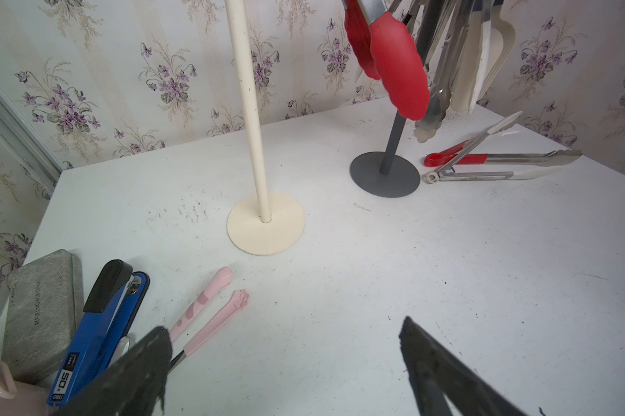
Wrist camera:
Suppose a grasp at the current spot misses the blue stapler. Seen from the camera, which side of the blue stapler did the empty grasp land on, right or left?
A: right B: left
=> A: right
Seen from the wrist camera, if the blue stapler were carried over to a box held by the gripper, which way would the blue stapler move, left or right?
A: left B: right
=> B: right
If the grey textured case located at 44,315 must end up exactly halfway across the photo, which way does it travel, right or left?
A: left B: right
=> B: right
